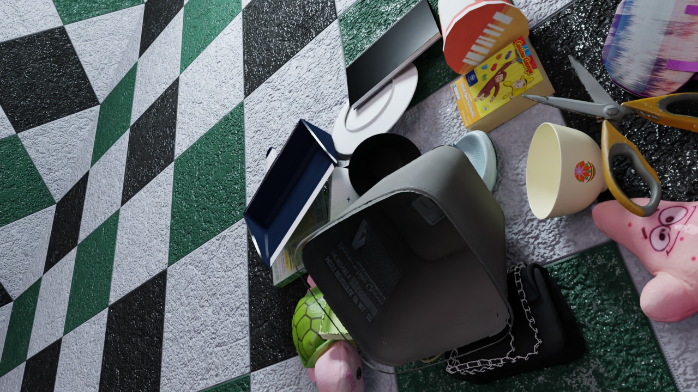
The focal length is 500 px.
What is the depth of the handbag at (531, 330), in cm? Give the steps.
Edges: (449, 353), (584, 353)
Real size ≈ 16.4 cm
Size in pixels = 584 − 449 = 135 px
Distance from the camera = focal length × real size ÷ size in pixels = 500 × 16.4 ÷ 135 = 60.7 cm
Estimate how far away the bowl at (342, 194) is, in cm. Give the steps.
Edges: (336, 167), (334, 219)
Real size ≈ 9.2 cm
Size in pixels = √((336 − 334)² + (219 − 167)²) = 52 px
Distance from the camera = focal length × real size ÷ size in pixels = 500 × 9.2 ÷ 52 = 88.5 cm
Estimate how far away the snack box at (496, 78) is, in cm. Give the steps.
Edges: (458, 111), (541, 62)
Real size ≈ 14.2 cm
Size in pixels = √((541 − 458)² + (111 − 62)²) = 96 px
Distance from the camera = focal length × real size ÷ size in pixels = 500 × 14.2 ÷ 96 = 74.0 cm
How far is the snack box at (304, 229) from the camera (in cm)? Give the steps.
Edges: (329, 202), (274, 286)
Real size ≈ 19.5 cm
Size in pixels = √((329 − 274)² + (286 − 202)²) = 100 px
Distance from the camera = focal length × real size ÷ size in pixels = 500 × 19.5 ÷ 100 = 97.5 cm
